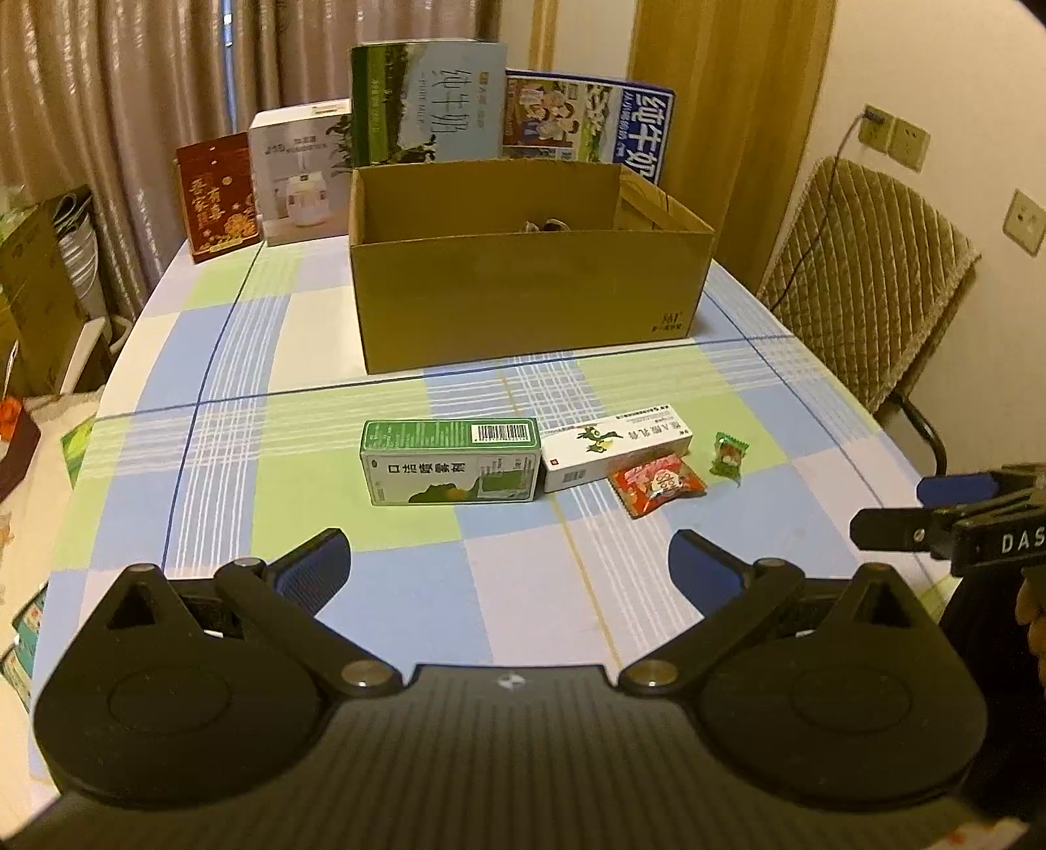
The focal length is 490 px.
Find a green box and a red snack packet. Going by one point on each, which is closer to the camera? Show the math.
Green box: at (452, 463), depth ≈ 31.2 cm
Red snack packet: at (657, 486), depth ≈ 34.7 cm
Compare the depths: 31.2 < 34.7
Closer to the camera: green box
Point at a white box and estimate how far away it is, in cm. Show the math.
Location: (615, 452)
Edge pixels: (606, 417), (620, 469)
Apparent span = √((620 − 606)² + (469 − 417)²) = 54 px
Physical span ≈ 4.2 cm
Distance = focal length × physical span / apparent span = 490 × 4.2 / 54 = 38.1 cm
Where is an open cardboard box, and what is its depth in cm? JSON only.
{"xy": [523, 288], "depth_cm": 41.0}
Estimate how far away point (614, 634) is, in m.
0.28
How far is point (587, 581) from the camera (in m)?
0.30
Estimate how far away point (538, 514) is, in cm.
34.0
